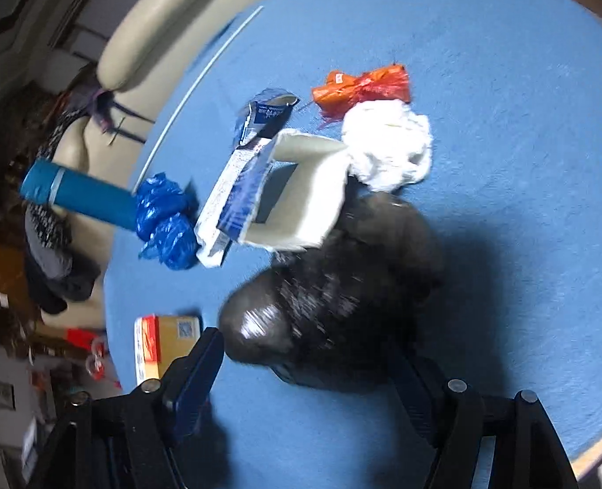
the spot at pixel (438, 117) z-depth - 0.14m.
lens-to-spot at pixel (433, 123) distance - 0.14m.
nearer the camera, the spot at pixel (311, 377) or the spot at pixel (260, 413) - The spot at pixel (311, 377).
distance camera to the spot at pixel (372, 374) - 0.11m.
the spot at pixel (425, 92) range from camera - 0.15m.
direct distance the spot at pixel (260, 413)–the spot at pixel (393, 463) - 0.10m.
